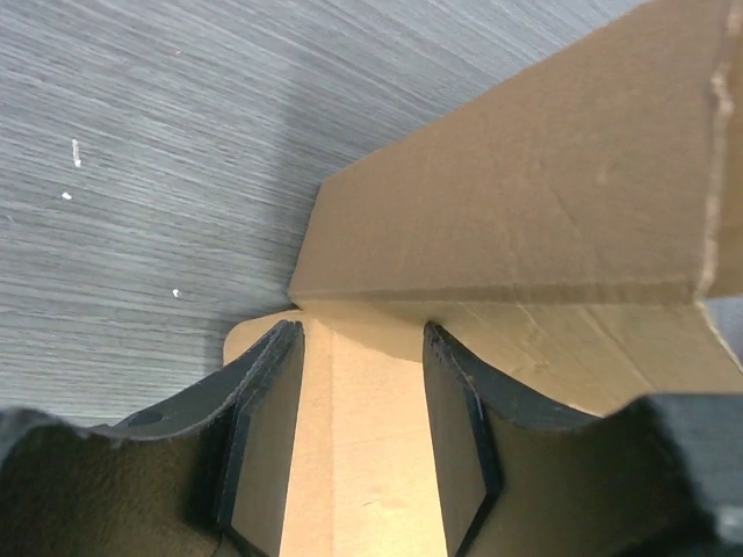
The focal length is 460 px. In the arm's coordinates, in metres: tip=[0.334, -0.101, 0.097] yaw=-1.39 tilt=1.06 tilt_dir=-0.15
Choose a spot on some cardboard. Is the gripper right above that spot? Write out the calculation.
Cardboard: at (558, 221)
Spot straight below the gripper: (279, 332)
Offset right in the picture ~ 0.008 m
Offset up in the picture ~ 0.026 m
Picture right, in the arm's axes = (cos(yaw), sin(yaw)) = (cos(-1.39), sin(-1.39)) = (0.180, -0.984)
Picture up, in the arm's axes = (-sin(yaw), cos(yaw)) = (0.984, 0.180)
Move = offset right * picture right + offset up * picture up = 0.008 * (0.180, -0.984) + 0.026 * (0.984, 0.180) = (0.027, -0.003) m
New position = tip + move = (0.334, -0.101) + (0.027, -0.003) = (0.361, -0.104) m
Distance to move = sqrt(0.027**2 + (-0.003)**2) = 0.027 m
Lined up (within 0.02 m)? 0.027 >= 0.02, so no
